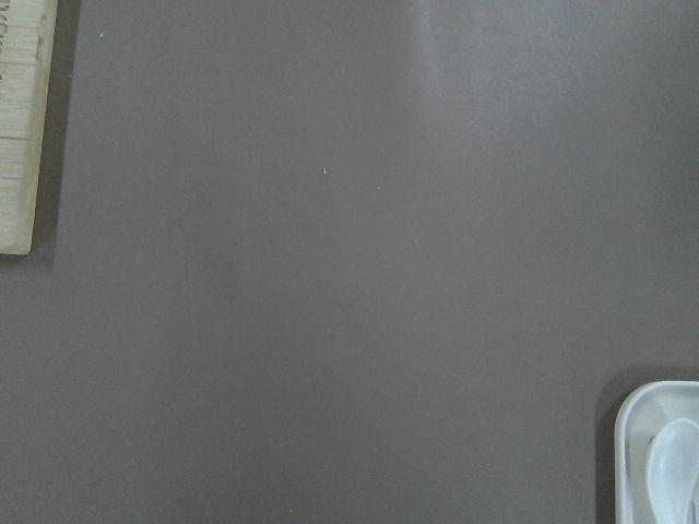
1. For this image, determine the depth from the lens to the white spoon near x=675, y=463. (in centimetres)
31.2cm
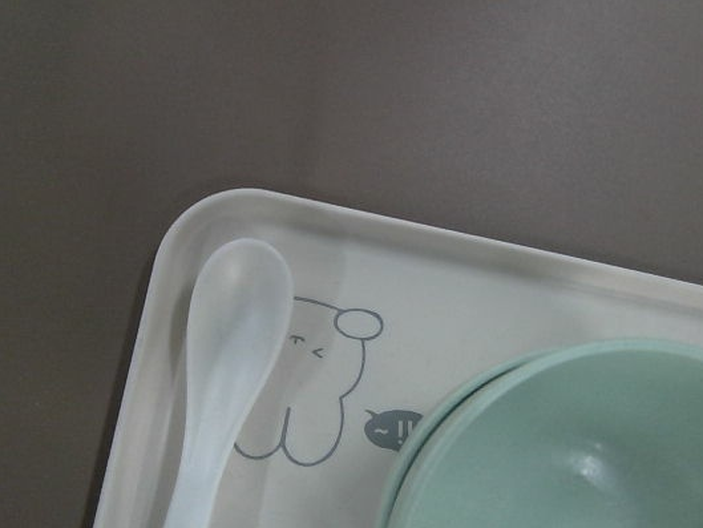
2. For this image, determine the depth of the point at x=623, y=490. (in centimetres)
20.4cm
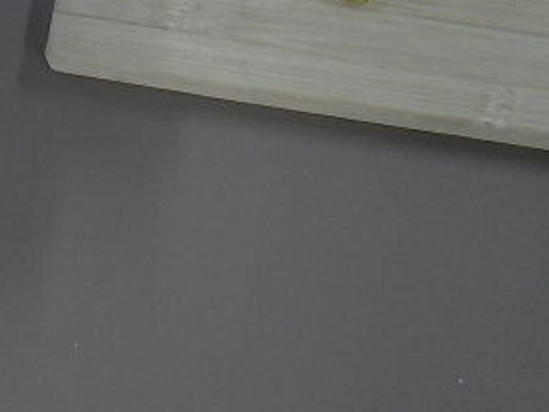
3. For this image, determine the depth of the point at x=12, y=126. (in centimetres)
38.2cm
